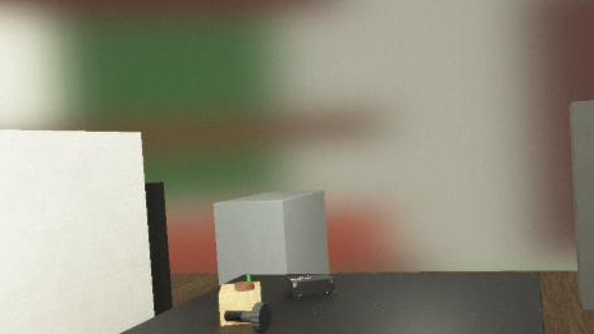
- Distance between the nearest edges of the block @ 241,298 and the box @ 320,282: 11 cm
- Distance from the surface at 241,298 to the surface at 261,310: 8 cm
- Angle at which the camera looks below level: 1 degree
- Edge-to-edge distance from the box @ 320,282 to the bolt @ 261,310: 23 cm
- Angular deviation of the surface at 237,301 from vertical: 0 degrees
